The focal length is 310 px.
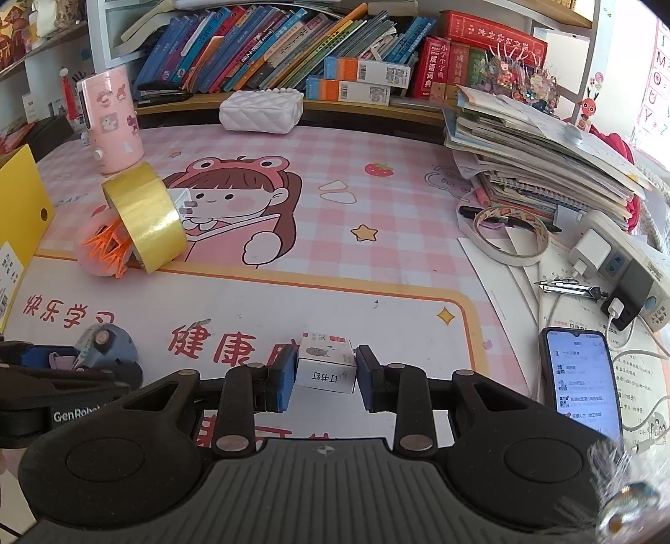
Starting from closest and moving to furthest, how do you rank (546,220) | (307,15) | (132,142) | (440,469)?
1. (440,469)
2. (546,220)
3. (132,142)
4. (307,15)

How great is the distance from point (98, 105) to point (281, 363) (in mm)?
444

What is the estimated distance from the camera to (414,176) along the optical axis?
37.7 centimetres

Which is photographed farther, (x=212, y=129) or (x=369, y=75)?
(x=212, y=129)

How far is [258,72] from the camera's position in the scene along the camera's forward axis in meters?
0.510

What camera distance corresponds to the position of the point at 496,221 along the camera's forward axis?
309 millimetres

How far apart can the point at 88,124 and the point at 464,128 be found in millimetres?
498

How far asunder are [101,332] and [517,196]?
1.387ft

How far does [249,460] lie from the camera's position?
0.051 m

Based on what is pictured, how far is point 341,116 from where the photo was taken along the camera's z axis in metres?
0.490

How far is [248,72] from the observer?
503 millimetres

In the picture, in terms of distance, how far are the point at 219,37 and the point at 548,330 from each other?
2.206 ft

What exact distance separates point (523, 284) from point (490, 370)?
0.347 feet

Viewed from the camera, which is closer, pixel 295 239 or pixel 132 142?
pixel 295 239

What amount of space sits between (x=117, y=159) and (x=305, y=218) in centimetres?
32.2

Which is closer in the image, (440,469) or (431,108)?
(440,469)

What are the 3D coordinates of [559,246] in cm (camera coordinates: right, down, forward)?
(26.4, -3.6, 27.7)

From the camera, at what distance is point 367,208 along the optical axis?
12.60 inches

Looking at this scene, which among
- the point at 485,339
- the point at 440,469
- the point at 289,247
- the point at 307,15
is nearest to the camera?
the point at 440,469

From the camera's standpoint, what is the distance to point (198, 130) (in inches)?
18.73

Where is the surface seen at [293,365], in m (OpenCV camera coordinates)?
(-0.012, 0.036, 0.123)

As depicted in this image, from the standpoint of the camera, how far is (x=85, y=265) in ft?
0.688

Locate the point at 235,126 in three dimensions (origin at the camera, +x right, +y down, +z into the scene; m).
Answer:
(-0.141, -0.239, 0.438)
